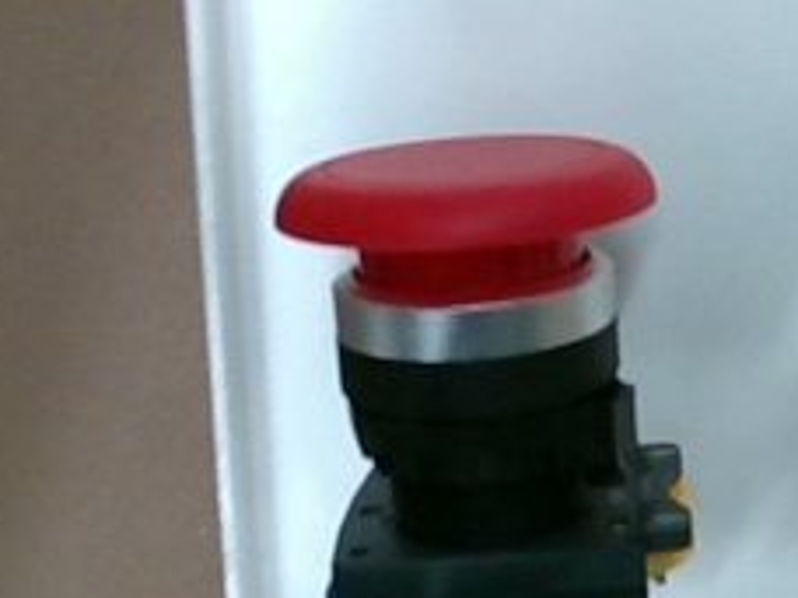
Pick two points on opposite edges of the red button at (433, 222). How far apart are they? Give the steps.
Physical span ~ 3.8 cm
Edges: (278, 222), (617, 222)
Apparent span = 617 - 278 = 339 px
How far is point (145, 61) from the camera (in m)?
0.230
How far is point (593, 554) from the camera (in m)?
0.136
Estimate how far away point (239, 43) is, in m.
0.224
